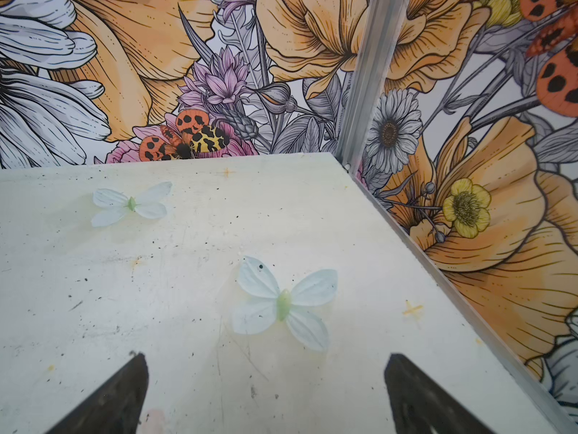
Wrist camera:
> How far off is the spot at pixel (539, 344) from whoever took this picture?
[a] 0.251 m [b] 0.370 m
[a] 0.251 m
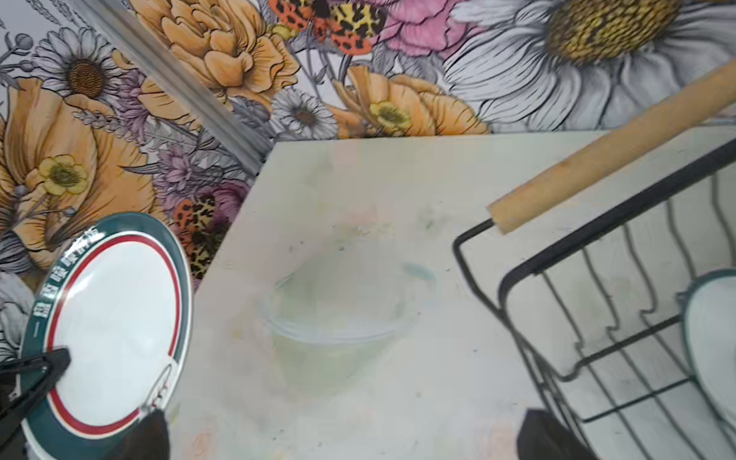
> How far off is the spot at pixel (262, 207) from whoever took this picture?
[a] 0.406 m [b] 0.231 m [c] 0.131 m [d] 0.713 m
[d] 0.713 m
